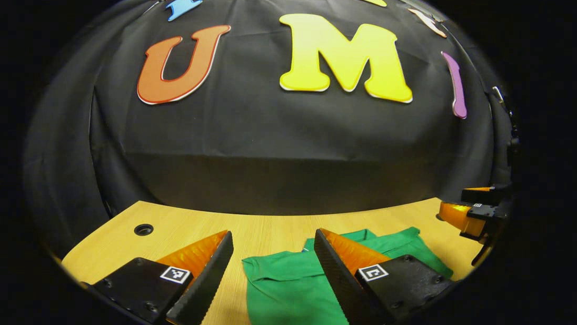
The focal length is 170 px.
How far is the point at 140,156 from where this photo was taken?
1.070 feet

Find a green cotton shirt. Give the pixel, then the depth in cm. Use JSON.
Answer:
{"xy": [288, 293], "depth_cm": 17.0}

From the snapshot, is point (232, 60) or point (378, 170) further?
point (378, 170)

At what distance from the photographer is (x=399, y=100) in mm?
324

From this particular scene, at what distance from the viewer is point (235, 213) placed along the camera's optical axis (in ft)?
1.292

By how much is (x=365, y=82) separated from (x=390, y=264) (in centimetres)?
39.2

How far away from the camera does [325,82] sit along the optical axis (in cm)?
32.3

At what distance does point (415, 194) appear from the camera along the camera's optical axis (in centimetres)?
41.4

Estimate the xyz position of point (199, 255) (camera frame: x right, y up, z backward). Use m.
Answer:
(-0.058, -0.071, -0.084)

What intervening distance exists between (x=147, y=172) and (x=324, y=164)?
1.526 ft

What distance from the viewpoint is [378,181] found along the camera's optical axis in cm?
38.3

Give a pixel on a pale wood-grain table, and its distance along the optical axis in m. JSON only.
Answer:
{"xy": [267, 229], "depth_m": 0.339}

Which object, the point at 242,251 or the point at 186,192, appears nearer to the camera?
the point at 242,251

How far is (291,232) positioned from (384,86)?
0.440 m

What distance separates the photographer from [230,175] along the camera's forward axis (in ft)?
1.177

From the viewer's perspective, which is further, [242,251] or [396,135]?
[396,135]

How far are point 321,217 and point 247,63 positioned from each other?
457 millimetres

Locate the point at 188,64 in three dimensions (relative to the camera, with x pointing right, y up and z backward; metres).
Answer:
(-0.251, 0.290, -0.305)

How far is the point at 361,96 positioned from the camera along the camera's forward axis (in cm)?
32.8
